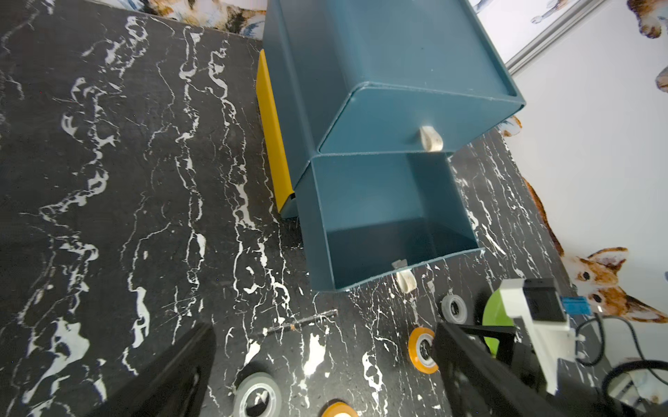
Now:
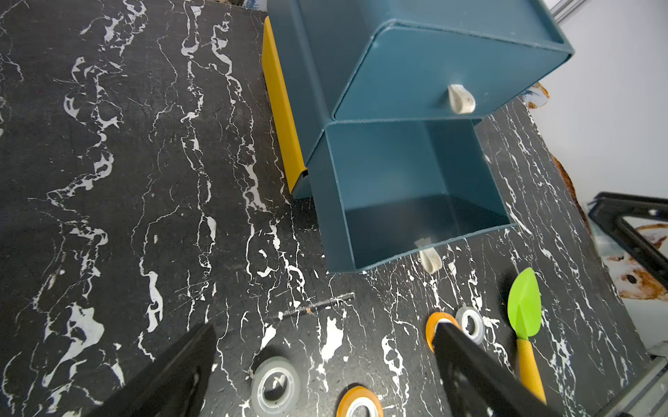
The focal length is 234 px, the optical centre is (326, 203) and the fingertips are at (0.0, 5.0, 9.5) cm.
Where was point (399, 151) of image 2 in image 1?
[381, 177]
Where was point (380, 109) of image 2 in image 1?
[361, 145]
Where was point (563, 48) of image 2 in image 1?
[516, 100]
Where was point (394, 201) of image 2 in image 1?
[374, 224]
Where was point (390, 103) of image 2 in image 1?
[369, 140]
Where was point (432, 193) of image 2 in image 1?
[411, 216]
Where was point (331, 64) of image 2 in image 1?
[317, 104]
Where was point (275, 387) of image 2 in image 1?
[257, 403]
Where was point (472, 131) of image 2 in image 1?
[445, 163]
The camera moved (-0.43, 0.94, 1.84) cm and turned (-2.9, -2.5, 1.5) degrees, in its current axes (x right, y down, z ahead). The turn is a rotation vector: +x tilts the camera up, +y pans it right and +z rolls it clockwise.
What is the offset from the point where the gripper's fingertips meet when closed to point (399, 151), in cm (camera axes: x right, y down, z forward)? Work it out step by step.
Same point in image 1: (381, 177)
Lens distortion: small, but non-square pixels can throw off triangulation
Estimated depth ≈ 28.5 cm
Right of the camera ≈ 8.9 cm
Down from the camera ≈ -5.9 cm
From the fingertips = (right, down, depth) - fingertips = (8.9, -5.9, 28.5) - (0.0, 5.0, 9.5) = (8.9, -10.9, 19.0) cm
Between the fingers? no
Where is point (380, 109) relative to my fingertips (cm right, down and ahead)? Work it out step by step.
Same point in image 1: (361, 145)
Lens distortion: small, but non-square pixels can throw off triangulation
Estimated depth ≈ 17.6 cm
Right of the camera ≈ 4.1 cm
Down from the camera ≈ -6.6 cm
From the fingertips = (right, down, depth) - fingertips = (4.1, -6.6, 17.6) - (0.0, 5.0, 9.5) = (4.1, -11.6, 8.1) cm
Between the fingers? no
